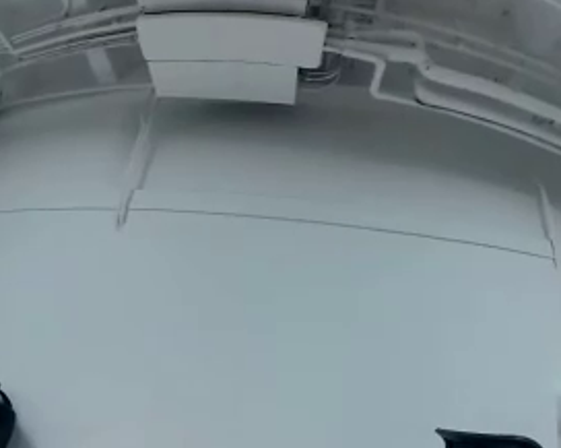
- depth to the spot at pixel 442,331: 1.35 m
- depth to the spot at pixel 322,349: 1.32 m
- depth to the spot at pixel 221,422: 1.15 m
- depth to the spot at pixel 489,370: 1.22 m
- depth to the spot at pixel 364,104: 2.33 m
- depth to the spot at pixel 541,341: 1.29 m
